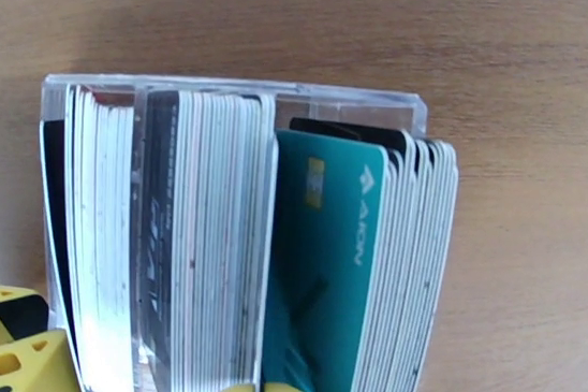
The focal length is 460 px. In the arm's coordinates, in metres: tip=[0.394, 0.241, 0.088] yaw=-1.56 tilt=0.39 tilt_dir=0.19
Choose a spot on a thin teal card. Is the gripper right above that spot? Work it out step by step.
Thin teal card: pixel (329, 178)
Spot straight below the gripper: (288, 360)
Error right in the picture ≈ 0.008 m
Error up in the picture ≈ 0.044 m
Picture right, in the arm's axes = (cos(yaw), sin(yaw)) = (cos(-1.56), sin(-1.56)) = (0.011, -1.000)
Picture up, in the arm's axes = (-sin(yaw), cos(yaw)) = (1.000, 0.011)
Move = error right × picture right + error up × picture up = 0.008 × (0.011, -1.000) + 0.044 × (1.000, 0.011) = (0.044, -0.008) m
Target = tip + move = (0.394, 0.241) + (0.044, -0.008) = (0.438, 0.233) m
Length of the move = √(0.044² + (-0.008)²) = 0.045 m
Lined up (within 0.02 m)? 0.045 ≥ 0.02, so no
